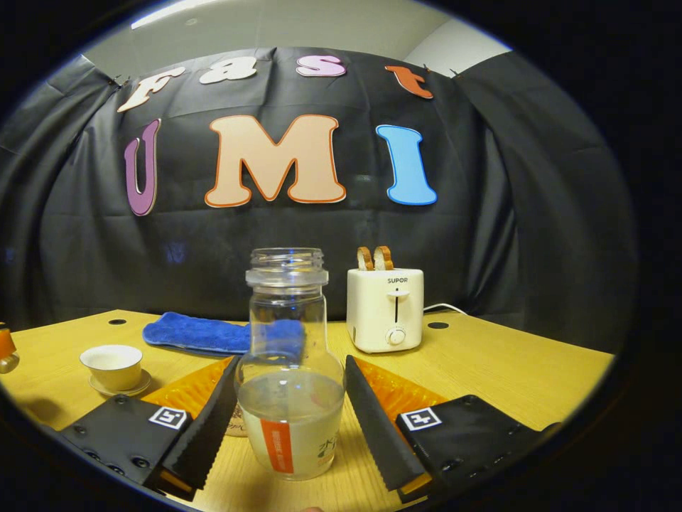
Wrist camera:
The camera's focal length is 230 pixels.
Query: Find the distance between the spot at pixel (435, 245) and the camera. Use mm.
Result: 626 mm
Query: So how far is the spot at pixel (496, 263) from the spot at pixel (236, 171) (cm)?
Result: 85.3 cm
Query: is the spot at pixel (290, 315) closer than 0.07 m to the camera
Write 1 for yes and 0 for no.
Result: 0
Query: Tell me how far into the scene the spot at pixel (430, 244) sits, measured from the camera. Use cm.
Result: 62.4 cm
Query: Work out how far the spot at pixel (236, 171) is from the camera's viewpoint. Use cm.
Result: 51.8 cm
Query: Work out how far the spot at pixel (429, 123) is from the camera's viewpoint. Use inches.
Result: 25.0 in
